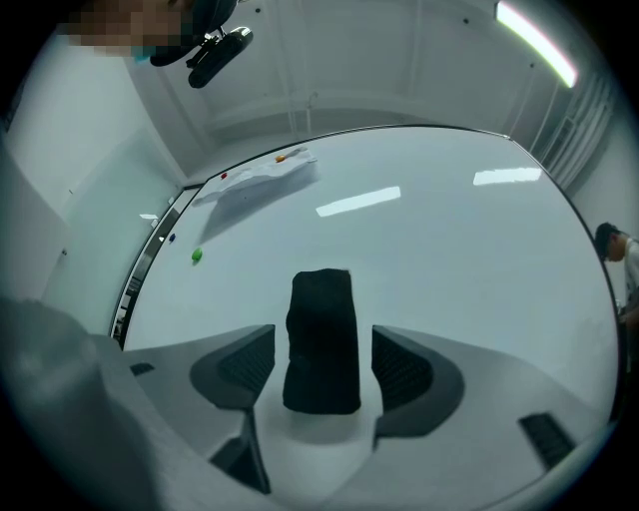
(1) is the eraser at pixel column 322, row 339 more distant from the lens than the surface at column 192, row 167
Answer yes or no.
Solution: No
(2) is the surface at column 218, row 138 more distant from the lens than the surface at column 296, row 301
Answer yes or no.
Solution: Yes
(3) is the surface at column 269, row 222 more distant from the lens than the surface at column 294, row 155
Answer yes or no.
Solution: No
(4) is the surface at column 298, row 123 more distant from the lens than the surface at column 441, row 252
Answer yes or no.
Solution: Yes
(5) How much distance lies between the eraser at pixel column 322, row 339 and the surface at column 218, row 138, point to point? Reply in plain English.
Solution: My estimate is 276 cm.
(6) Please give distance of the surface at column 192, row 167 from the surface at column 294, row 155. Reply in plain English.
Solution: Estimated: 225 cm.
